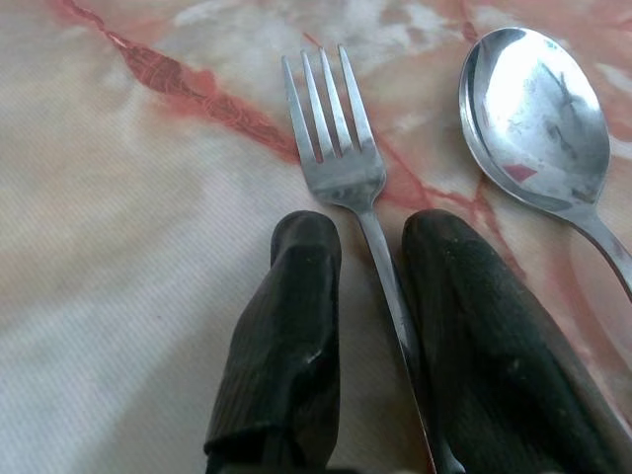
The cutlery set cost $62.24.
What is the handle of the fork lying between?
It is lying between the two black gripper fingers.
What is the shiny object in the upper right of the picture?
It is a metal spoon.
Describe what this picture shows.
Two black gripper fingers reach toward metal cutlery, including a fork, lying on a cream and reddish patterned surface.
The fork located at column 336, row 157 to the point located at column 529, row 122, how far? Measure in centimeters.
About 5.9cm
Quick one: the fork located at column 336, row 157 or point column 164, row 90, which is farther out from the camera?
Point column 164, row 90
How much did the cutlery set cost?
$62.24
